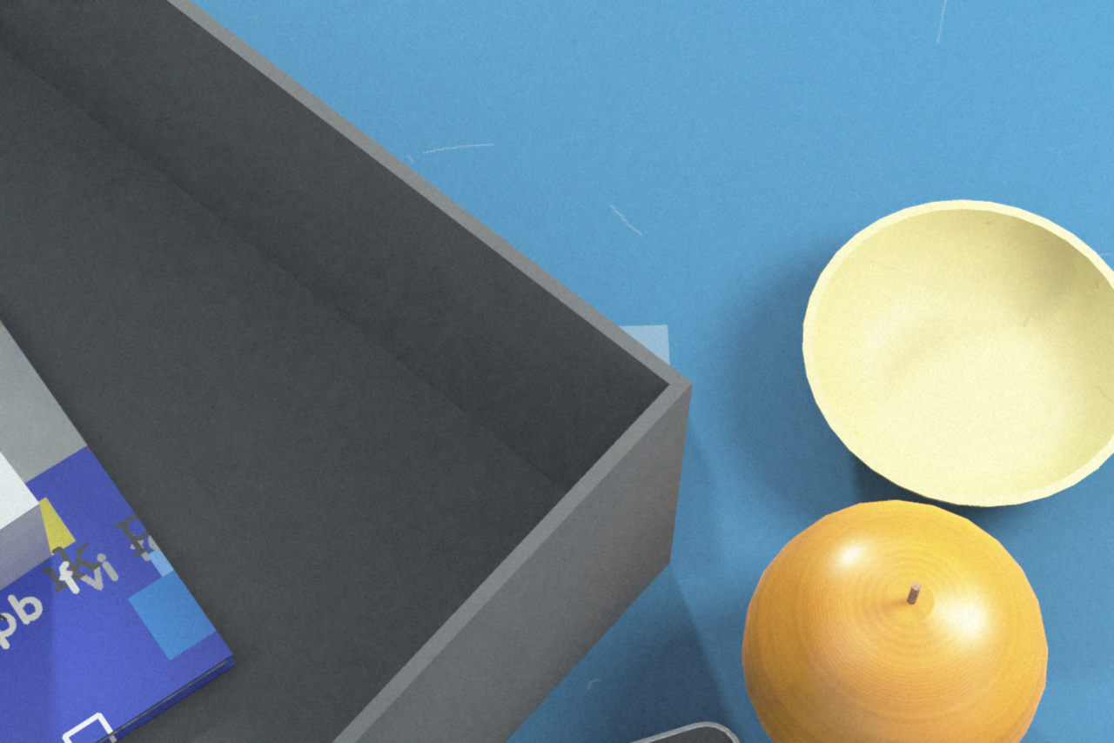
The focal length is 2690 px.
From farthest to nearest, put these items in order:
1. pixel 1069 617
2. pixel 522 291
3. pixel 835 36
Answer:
pixel 835 36 → pixel 1069 617 → pixel 522 291

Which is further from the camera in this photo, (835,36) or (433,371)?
(835,36)

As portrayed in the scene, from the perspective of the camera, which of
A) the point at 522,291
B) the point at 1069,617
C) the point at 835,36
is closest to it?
the point at 522,291

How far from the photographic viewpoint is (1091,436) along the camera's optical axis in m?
0.799

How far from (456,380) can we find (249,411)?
66 mm

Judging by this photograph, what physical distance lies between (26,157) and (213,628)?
177 mm

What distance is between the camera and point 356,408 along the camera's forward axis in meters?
0.816

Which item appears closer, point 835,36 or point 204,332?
point 204,332

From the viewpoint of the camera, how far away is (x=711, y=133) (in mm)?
864

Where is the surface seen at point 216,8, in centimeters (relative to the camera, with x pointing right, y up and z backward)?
(-11.2, 12.0, -88.4)

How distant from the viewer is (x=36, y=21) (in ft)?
2.724

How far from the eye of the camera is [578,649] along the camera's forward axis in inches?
30.40

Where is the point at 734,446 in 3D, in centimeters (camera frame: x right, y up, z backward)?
(5.4, -2.3, -81.4)

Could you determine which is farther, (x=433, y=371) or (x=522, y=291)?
(x=433, y=371)

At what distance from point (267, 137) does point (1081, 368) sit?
256 mm

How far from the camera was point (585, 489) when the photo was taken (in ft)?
2.219

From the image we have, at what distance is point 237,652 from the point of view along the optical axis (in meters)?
0.780

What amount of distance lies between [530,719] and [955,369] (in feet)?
0.562

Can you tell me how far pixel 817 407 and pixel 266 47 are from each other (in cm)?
21.7

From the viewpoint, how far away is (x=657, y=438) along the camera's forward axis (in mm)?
696

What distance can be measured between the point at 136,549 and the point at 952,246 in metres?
0.265

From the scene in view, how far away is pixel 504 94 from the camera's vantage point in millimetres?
870

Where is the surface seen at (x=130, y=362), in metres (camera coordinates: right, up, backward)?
(-0.131, 0.003, -0.822)
